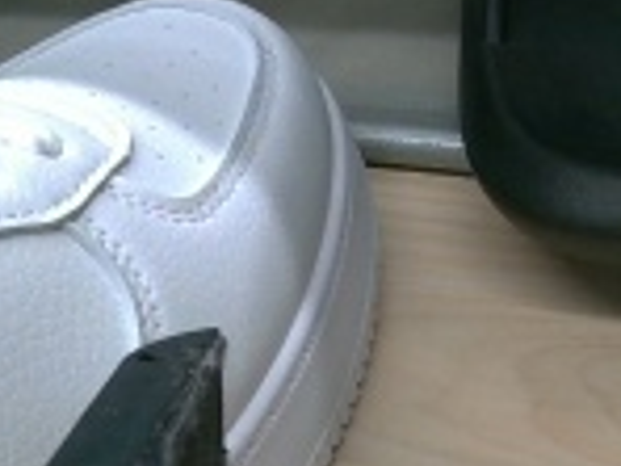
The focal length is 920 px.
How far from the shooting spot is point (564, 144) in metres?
0.184

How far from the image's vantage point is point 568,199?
6.94 inches

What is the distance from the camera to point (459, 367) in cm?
19.2

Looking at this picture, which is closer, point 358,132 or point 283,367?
point 283,367

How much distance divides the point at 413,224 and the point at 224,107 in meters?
0.069

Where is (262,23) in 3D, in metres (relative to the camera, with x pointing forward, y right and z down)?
(0.212, -0.010, -0.047)

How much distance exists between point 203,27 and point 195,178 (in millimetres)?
57

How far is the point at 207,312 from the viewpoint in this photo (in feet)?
0.492

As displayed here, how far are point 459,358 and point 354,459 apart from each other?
0.034m

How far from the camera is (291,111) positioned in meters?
0.192

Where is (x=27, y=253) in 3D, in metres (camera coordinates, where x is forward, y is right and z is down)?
(0.134, -0.040, 0.003)

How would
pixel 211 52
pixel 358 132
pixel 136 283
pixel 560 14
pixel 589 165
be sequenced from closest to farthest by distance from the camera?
pixel 136 283, pixel 589 165, pixel 211 52, pixel 560 14, pixel 358 132

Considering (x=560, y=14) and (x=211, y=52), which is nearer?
(x=211, y=52)

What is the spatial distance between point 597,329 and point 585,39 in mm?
72

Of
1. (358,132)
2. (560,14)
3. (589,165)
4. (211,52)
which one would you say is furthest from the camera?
(358,132)

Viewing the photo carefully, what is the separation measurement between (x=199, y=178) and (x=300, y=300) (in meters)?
0.028

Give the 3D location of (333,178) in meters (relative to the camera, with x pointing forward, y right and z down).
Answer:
(0.196, 0.005, -0.011)

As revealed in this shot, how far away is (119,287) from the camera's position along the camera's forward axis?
141 mm

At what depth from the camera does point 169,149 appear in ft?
0.552

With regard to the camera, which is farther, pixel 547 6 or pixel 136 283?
pixel 547 6

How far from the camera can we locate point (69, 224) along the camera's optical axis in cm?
14.2

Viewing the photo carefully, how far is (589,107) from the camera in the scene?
0.195 m
